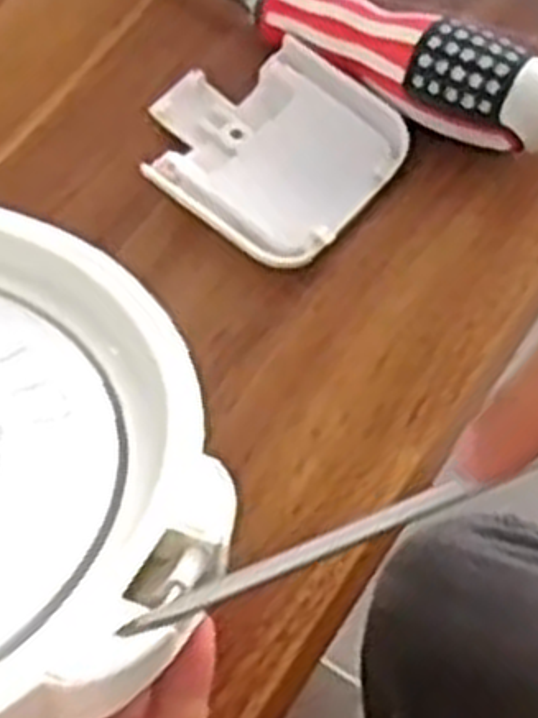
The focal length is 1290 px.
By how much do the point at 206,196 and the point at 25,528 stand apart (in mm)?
136

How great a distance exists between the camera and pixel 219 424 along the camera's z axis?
387 millimetres

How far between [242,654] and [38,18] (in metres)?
0.25

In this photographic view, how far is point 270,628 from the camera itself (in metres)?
0.36

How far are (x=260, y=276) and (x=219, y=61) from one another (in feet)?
0.31

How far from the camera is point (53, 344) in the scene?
1.231 ft

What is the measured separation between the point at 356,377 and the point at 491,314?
48 millimetres

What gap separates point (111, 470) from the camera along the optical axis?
333 millimetres

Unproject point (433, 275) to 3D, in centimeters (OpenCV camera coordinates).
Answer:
(5.2, -2.7, 40.6)

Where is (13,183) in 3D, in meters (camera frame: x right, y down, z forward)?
(-0.084, -0.058, 0.436)

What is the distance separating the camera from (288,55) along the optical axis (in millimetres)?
437

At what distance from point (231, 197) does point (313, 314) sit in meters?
0.05

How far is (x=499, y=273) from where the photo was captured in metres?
0.41

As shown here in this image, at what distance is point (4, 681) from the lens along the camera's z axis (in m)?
0.28

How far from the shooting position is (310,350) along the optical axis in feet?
1.29

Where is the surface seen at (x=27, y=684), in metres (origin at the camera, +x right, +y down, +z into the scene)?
(-0.049, 0.067, 0.276)

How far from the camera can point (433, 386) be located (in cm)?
38.7

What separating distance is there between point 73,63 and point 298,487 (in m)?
0.18
